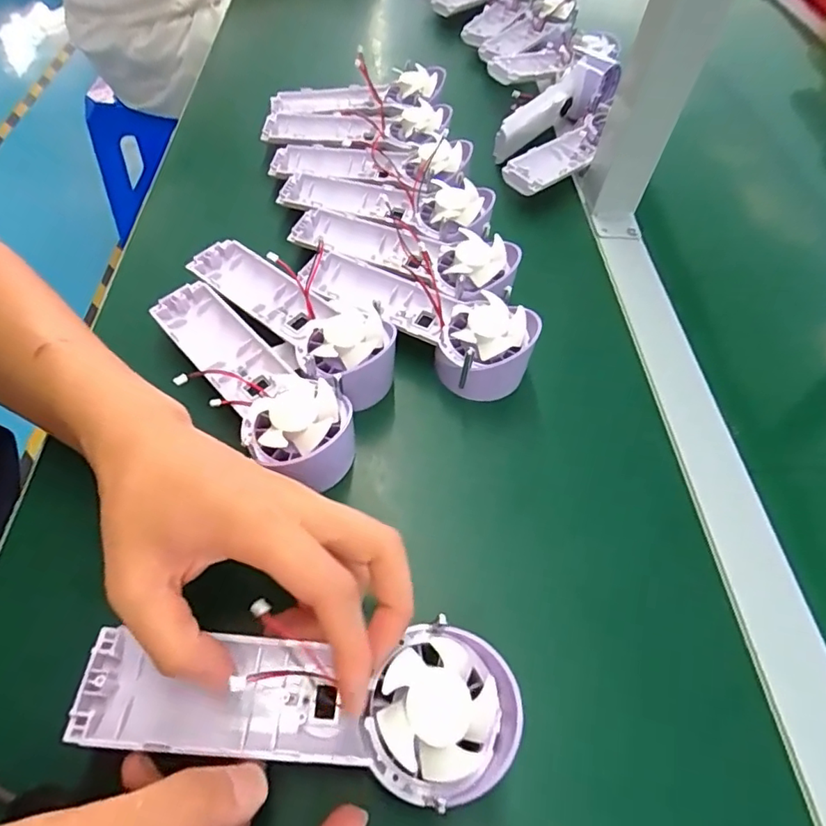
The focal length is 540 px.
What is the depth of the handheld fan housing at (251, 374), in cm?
34.5
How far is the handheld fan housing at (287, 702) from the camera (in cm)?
22.4
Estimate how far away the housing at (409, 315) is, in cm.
37.7
